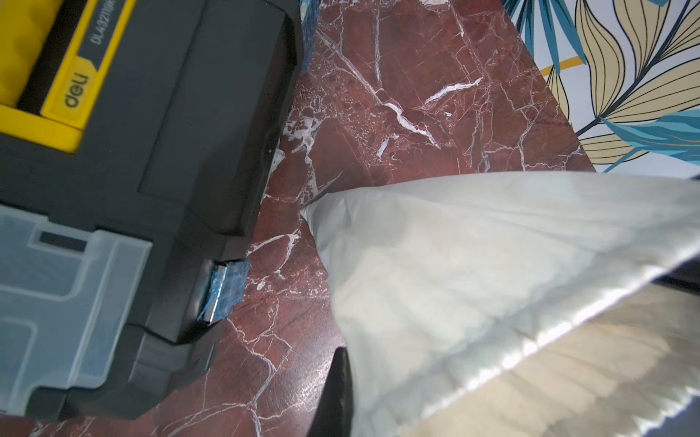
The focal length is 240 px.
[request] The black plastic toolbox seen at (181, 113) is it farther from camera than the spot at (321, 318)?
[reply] No.
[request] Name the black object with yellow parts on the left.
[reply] A Deli toolbox
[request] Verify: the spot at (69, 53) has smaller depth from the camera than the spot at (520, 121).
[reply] Yes.
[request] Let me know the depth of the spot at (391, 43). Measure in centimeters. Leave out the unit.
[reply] 40.2
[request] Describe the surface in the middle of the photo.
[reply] It is a reddish-brown, marble-patterned surface with white veins.
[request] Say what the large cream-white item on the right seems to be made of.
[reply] It seems to be made of soft fabric.
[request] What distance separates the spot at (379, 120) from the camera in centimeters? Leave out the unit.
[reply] 38.8
